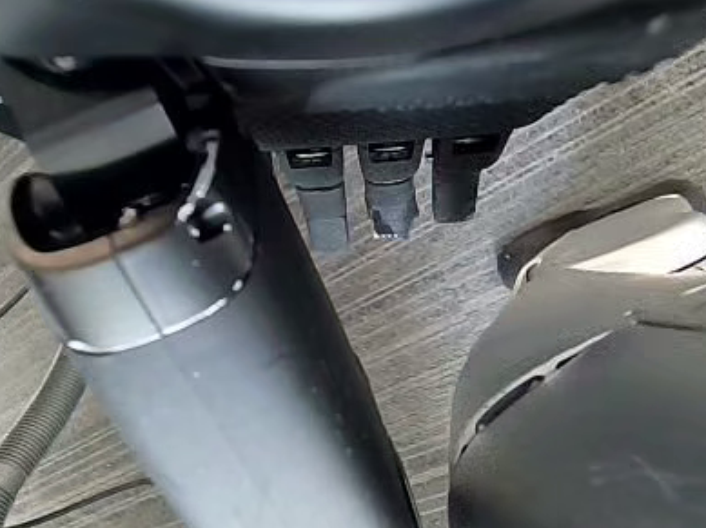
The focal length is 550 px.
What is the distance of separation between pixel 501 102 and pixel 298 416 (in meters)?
0.048

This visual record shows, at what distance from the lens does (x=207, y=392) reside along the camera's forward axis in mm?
68

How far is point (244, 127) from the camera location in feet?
0.231

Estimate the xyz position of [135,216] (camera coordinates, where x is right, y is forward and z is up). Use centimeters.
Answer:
(-2.5, 6.1, 0.5)

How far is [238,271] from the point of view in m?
0.066

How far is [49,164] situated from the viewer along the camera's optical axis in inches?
2.38

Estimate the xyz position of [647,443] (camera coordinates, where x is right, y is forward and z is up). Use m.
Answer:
(0.060, 0.114, -0.037)

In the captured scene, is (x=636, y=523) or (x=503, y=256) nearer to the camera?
(x=636, y=523)

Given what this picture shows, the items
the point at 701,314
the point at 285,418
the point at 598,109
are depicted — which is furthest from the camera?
the point at 598,109

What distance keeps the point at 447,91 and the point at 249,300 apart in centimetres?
3.4

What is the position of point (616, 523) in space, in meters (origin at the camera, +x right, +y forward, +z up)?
(0.050, 0.105, -0.049)

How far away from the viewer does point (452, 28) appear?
0.051 metres

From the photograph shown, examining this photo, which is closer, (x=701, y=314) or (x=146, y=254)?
(x=146, y=254)

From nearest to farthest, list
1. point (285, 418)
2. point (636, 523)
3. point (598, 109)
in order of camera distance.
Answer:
point (285, 418) < point (636, 523) < point (598, 109)

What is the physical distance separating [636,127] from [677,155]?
1.94 inches

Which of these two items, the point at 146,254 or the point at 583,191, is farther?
the point at 583,191

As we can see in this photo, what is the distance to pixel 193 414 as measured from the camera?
6.9cm

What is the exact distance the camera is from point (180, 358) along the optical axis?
6.5 cm

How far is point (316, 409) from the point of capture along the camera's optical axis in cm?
7.6

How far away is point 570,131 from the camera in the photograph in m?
0.616

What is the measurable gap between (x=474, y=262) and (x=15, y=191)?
628 millimetres

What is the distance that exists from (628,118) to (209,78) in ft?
2.063

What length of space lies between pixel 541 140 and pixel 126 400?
0.626 m
